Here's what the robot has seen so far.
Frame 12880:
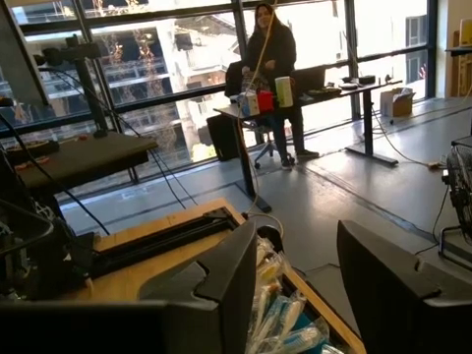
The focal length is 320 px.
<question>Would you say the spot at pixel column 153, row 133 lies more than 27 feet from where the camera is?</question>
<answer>No</answer>
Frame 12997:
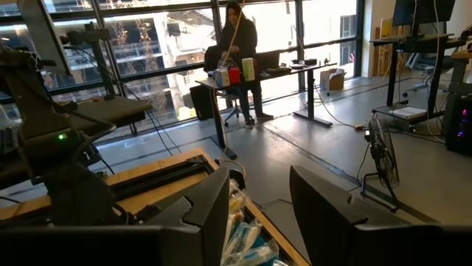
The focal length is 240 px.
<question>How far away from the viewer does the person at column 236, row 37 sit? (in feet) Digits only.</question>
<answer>9</answer>
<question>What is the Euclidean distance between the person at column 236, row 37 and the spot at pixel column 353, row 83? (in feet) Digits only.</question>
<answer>10</answer>
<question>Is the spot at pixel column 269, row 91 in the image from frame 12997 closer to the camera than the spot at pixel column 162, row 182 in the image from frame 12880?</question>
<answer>No</answer>
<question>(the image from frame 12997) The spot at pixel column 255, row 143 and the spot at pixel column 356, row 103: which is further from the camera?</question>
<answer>spot at pixel column 356, row 103</answer>
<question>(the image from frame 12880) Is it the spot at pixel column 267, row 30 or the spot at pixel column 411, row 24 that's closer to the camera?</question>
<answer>spot at pixel column 267, row 30</answer>
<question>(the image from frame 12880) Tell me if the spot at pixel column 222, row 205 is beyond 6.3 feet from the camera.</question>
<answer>No</answer>
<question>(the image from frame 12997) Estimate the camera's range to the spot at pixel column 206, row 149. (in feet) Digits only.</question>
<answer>9</answer>
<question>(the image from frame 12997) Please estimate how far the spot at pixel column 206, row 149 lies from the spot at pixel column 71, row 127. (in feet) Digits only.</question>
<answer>8</answer>
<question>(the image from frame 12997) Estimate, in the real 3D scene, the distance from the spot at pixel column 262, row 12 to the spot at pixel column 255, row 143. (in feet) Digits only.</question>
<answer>8</answer>
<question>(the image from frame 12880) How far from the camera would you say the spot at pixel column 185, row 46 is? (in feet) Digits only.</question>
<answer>12</answer>
